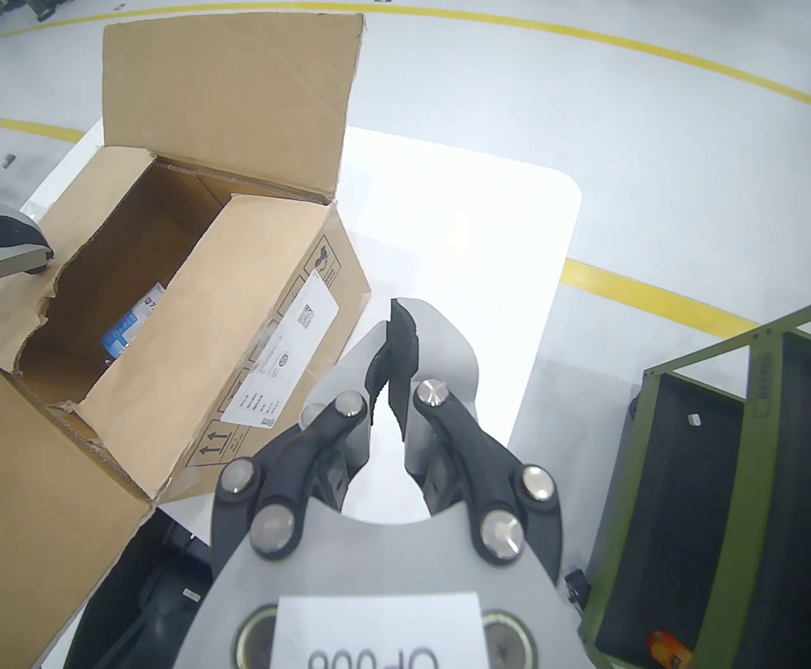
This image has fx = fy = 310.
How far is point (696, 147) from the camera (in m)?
1.122
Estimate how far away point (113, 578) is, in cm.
56.6
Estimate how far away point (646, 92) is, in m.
1.250
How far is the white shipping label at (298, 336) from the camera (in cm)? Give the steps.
Physical span ≈ 13.0 cm
Endpoints: (245, 424), (328, 289)
Span in pixels = √((328 − 245)² + (424 − 289)²) = 158 px
Depth = focal length × physical span ÷ span in pixels = 310 × 13.0 ÷ 158 = 25.5 cm
